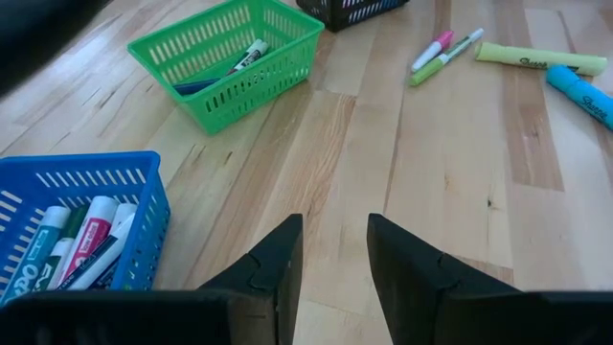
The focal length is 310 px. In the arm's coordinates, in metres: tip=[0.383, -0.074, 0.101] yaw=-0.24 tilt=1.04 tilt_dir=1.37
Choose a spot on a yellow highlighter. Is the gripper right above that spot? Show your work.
Yellow highlighter: pixel (588, 65)
Where the gripper would land: (336, 317)
Offset right in the picture ≈ 0.262 m
Offset up in the picture ≈ 0.226 m
Picture right, in the arm's axes = (cos(yaw), sin(yaw)) = (cos(-0.24), sin(-0.24)) = (0.971, -0.238)
Picture up, in the arm's axes = (-sin(yaw), cos(yaw)) = (0.238, 0.971)
Move = offset right × picture right + offset up × picture up = 0.262 × (0.971, -0.238) + 0.226 × (0.238, 0.971) = (0.308, 0.157) m
New position = tip + move = (0.383, -0.074) + (0.308, 0.157) = (0.691, 0.083) m
Length of the move = √(0.308² + 0.157²) = 0.346 m
Lined up (within 0.02 m)? 0.346 ≥ 0.02, so no
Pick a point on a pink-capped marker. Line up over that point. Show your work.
Pink-capped marker: pixel (442, 43)
Where the gripper would land: (336, 317)
Offset right in the picture ≈ 0.130 m
Offset up in the picture ≈ 0.275 m
Picture right, in the arm's axes = (cos(yaw), sin(yaw)) = (cos(-0.24), sin(-0.24)) = (0.971, -0.238)
Picture up, in the arm's axes = (-sin(yaw), cos(yaw)) = (0.238, 0.971)
Move = offset right × picture right + offset up × picture up = 0.130 × (0.971, -0.238) + 0.275 × (0.238, 0.971) = (0.192, 0.236) m
New position = tip + move = (0.383, -0.074) + (0.192, 0.236) = (0.575, 0.162) m
Length of the move = √(0.192² + 0.236²) = 0.304 m
Lined up before the move (within 0.02 m)? 0.304 ≥ 0.02, so no
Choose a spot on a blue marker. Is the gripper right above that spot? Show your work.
Blue marker: pixel (590, 99)
Where the gripper would land: (336, 317)
Offset right in the picture ≈ 0.238 m
Offset up in the picture ≈ 0.177 m
Picture right, in the arm's axes = (cos(yaw), sin(yaw)) = (cos(-0.24), sin(-0.24)) = (0.971, -0.238)
Picture up, in the arm's axes = (-sin(yaw), cos(yaw)) = (0.238, 0.971)
Move = offset right × picture right + offset up × picture up = 0.238 × (0.971, -0.238) + 0.177 × (0.238, 0.971) = (0.273, 0.115) m
New position = tip + move = (0.383, -0.074) + (0.273, 0.115) = (0.656, 0.041) m
Length of the move = √(0.273² + 0.115²) = 0.296 m
Lined up (within 0.02 m)? 0.296 ≥ 0.02, so no
